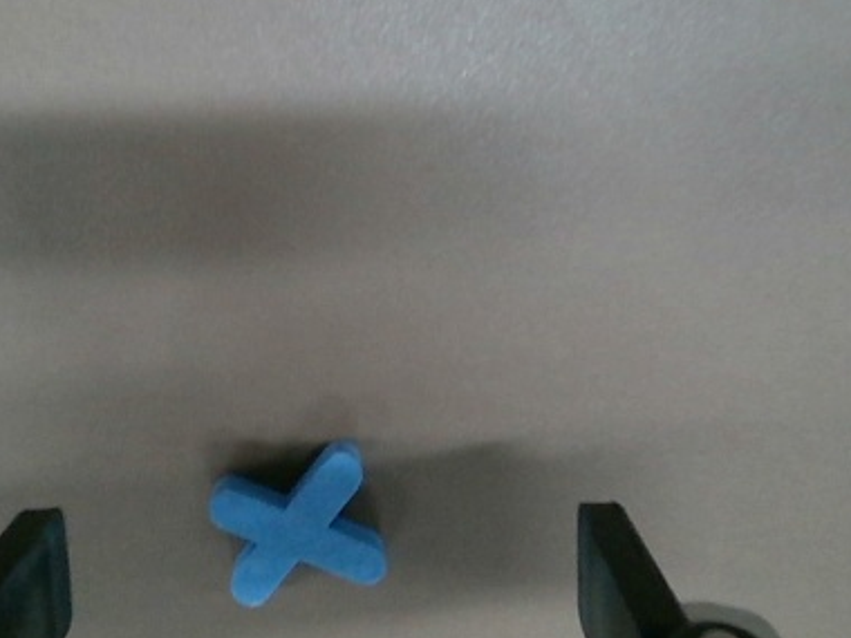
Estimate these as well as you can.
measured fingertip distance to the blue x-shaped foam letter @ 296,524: 1.3 centimetres
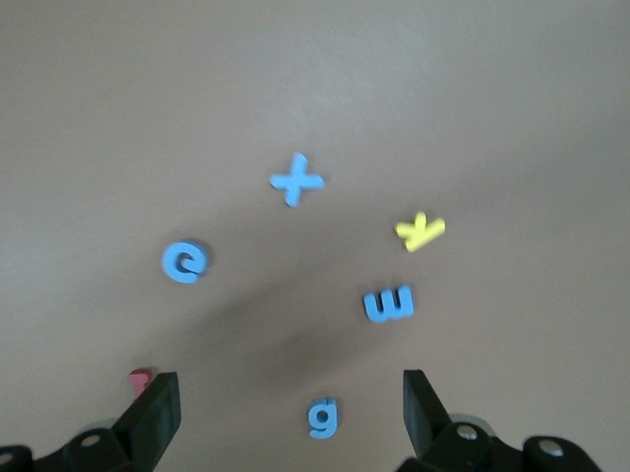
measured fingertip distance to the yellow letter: 16.6 centimetres
